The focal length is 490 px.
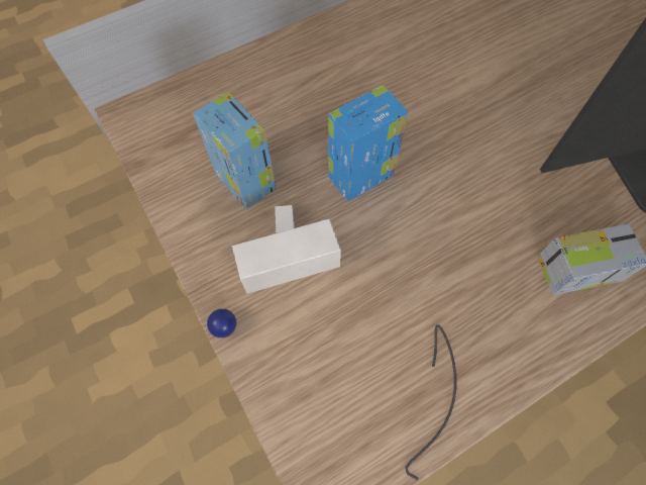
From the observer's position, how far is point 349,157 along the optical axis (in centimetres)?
70.5

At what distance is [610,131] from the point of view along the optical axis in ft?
2.194

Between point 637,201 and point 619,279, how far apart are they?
158 millimetres

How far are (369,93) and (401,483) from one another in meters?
0.536

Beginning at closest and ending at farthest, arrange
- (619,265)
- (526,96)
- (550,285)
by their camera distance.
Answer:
(619,265) → (550,285) → (526,96)

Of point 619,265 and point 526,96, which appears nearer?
point 619,265

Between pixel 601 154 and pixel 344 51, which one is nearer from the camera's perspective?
pixel 601 154

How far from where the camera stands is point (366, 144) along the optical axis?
0.698 m

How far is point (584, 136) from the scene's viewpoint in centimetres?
66.3

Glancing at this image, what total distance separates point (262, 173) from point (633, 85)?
1.658 ft

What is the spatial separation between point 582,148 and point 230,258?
547 mm

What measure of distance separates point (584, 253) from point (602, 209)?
158 millimetres

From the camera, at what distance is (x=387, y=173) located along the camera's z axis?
815mm

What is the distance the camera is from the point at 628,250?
69.6cm

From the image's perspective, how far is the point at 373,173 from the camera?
78.6 cm

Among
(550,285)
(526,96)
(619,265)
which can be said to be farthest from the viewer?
(526,96)

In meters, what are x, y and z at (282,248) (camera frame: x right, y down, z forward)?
(-0.060, 0.008, 0.710)

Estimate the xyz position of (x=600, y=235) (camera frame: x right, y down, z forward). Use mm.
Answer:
(402, -10, 706)

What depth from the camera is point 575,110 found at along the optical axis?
894 millimetres

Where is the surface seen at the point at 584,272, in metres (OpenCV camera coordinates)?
(0.368, 0.042, 0.682)

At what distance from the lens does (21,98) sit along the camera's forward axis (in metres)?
1.870

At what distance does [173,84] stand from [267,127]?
0.703 feet
